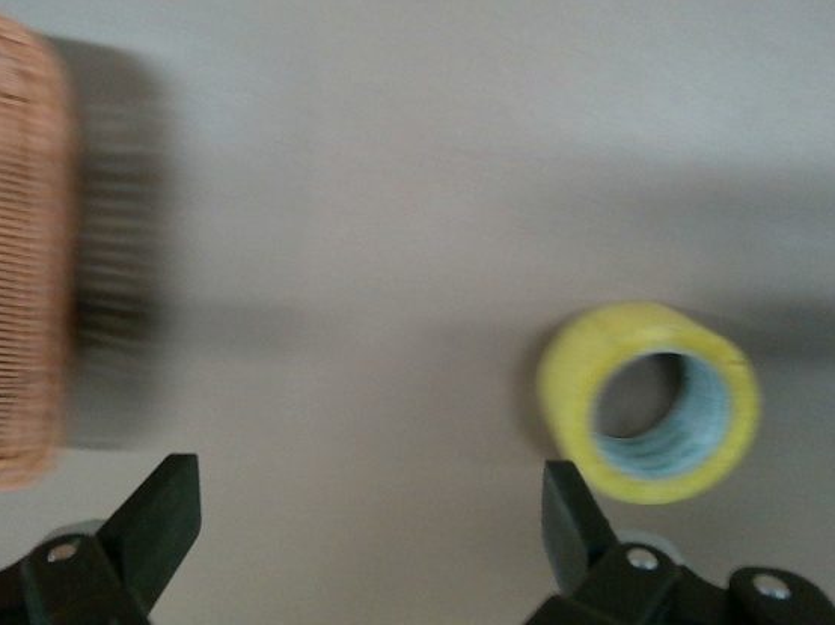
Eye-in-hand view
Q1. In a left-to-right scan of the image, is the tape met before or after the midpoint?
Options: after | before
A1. after

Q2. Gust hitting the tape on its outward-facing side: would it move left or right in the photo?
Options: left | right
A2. left

